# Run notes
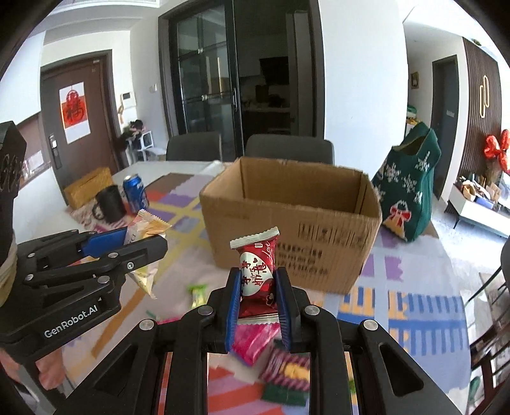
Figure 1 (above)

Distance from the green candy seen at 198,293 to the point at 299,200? 242 millimeters
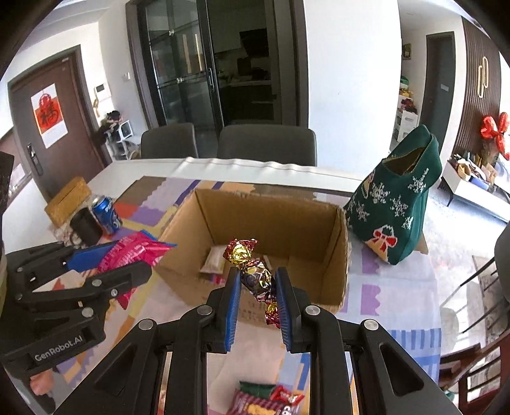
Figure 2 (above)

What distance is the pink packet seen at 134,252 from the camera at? 123 millimeters
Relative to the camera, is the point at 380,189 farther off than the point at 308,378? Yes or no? yes
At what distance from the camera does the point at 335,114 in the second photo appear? 1081 millimeters
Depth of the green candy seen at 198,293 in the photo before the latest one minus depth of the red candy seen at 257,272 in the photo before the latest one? 168 millimeters
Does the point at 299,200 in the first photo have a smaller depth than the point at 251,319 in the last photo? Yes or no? no
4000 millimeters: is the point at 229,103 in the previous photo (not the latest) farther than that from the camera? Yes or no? no
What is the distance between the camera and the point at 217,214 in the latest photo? 329 millimeters
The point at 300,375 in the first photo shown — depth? 168 millimeters
